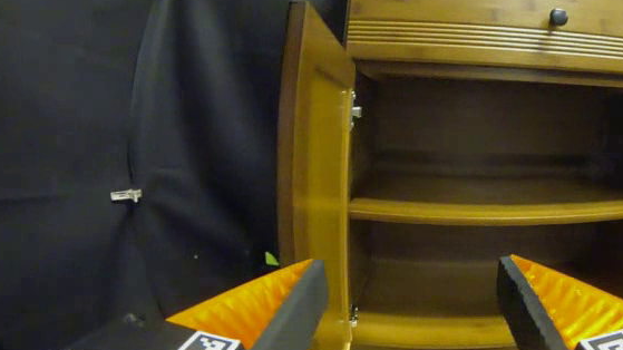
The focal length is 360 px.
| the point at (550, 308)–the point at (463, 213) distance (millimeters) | 384 |
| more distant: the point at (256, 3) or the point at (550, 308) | point at (256, 3) |
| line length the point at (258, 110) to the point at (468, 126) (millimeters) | 546 |
